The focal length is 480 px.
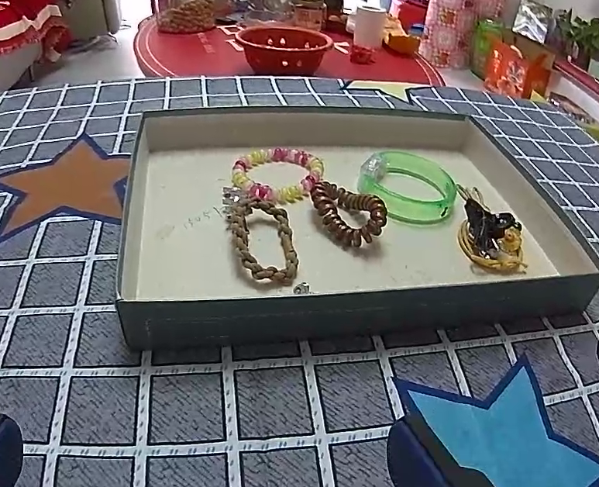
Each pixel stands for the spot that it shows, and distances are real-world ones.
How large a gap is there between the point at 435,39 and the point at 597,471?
8.623 feet

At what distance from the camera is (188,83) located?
49.8cm

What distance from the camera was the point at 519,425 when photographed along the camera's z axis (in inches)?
8.26

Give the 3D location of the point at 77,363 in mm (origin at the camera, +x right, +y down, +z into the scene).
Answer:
(-107, 58, 208)

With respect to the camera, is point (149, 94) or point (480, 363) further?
point (149, 94)

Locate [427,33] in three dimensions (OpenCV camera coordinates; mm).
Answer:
(758, -1169, 2452)

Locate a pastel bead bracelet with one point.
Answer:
(276, 170)

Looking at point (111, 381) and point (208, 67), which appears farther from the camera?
point (208, 67)

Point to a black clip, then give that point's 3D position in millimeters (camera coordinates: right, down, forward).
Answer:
(489, 236), at (125, -6, 297)

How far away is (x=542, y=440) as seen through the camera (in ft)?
0.668

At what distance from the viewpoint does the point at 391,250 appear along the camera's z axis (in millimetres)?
296

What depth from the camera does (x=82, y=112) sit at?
1.434 ft

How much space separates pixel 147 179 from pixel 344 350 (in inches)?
7.71

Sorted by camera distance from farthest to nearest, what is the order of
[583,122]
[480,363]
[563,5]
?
[563,5] > [583,122] > [480,363]

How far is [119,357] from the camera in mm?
215

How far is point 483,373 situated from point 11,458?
220mm

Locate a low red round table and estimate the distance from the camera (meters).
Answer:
[186,55], 0.952 meters

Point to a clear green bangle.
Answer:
(407, 186)

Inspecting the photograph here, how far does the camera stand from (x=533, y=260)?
31.3 centimetres

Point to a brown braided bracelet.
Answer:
(264,244)

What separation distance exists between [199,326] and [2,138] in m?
0.325

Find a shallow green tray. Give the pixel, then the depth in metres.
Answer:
(353, 310), 0.226 metres

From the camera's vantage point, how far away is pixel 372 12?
41.50 inches
